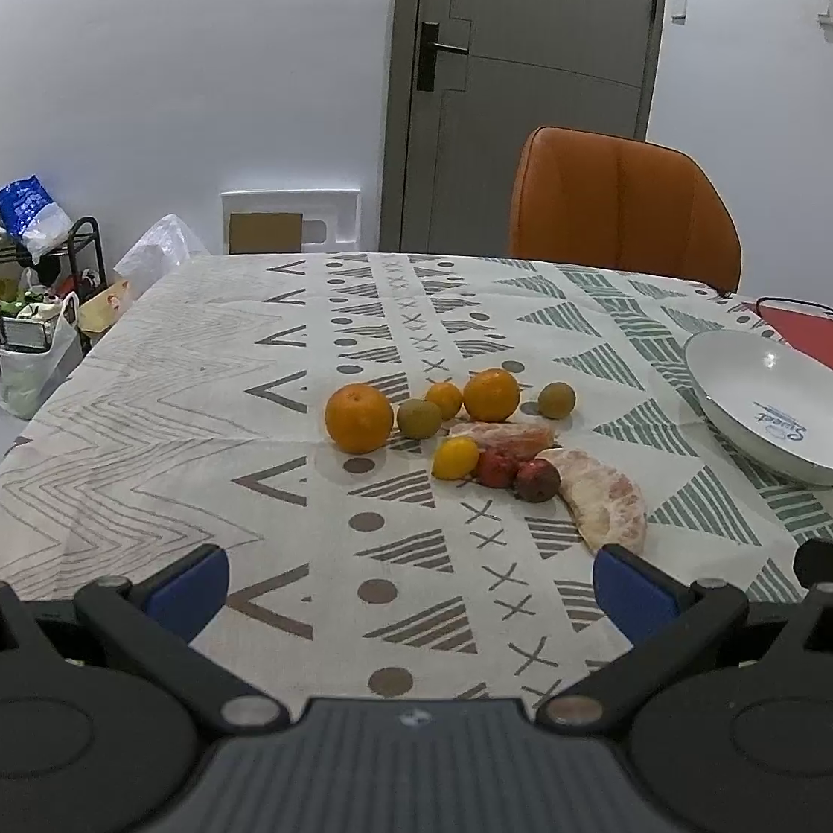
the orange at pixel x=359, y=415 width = 1.6 inches
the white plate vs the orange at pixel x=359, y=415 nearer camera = the orange
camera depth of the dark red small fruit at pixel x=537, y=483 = 11.8 inches
